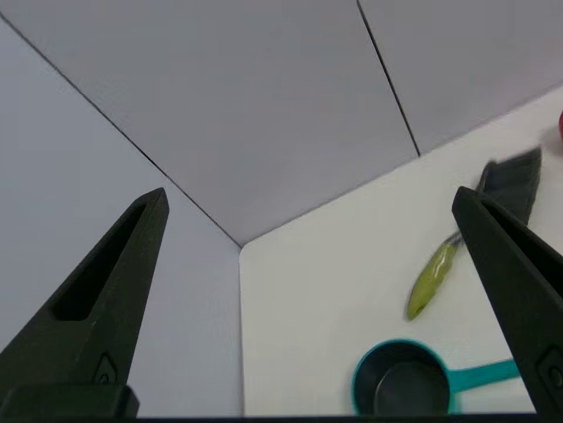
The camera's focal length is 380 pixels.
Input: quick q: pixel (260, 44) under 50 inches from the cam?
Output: yep
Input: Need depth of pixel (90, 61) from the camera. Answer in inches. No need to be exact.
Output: 22 inches
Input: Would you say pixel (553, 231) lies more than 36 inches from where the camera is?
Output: nope
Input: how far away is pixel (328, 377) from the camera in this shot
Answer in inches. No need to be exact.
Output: 21 inches
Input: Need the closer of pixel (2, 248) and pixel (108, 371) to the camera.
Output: pixel (108, 371)
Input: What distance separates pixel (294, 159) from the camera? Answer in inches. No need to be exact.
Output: 27 inches
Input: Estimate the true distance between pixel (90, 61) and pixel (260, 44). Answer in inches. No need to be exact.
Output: 10 inches
